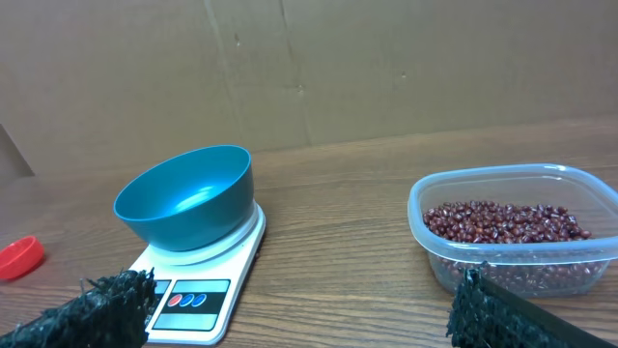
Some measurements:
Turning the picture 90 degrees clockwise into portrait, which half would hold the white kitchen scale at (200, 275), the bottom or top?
top

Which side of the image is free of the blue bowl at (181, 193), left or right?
right

